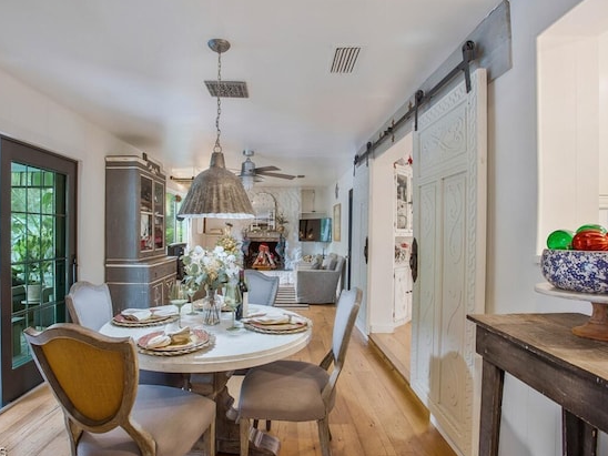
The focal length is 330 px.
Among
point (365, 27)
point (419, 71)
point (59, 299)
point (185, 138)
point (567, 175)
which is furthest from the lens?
point (185, 138)

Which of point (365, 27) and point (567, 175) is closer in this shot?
point (567, 175)

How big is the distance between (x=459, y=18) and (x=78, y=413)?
2516 millimetres

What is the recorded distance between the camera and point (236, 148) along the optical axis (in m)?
4.55

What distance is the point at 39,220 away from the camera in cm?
276

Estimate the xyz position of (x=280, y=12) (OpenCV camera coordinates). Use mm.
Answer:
(-123, -1087, 1671)

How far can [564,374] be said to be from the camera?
0.85 meters

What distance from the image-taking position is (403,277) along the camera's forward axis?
178 inches

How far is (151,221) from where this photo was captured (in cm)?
426

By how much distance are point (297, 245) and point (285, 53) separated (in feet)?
25.2

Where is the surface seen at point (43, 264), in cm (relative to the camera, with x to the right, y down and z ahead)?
(-228, 32, 281)

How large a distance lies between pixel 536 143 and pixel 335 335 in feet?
4.53

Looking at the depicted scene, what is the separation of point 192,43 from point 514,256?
2.07 metres

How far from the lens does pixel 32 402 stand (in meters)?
2.42

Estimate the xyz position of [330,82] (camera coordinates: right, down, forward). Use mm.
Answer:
(192, -1094, 2513)

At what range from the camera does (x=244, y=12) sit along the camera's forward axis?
1669 millimetres

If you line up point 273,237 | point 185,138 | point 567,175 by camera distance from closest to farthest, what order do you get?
point 567,175, point 185,138, point 273,237

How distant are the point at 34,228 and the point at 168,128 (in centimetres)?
163

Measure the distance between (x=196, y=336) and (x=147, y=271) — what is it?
2.42 metres

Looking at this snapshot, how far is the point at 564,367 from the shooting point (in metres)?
0.85

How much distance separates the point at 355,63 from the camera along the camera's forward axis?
222 centimetres

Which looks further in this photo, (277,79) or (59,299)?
(59,299)

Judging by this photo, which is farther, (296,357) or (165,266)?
(165,266)
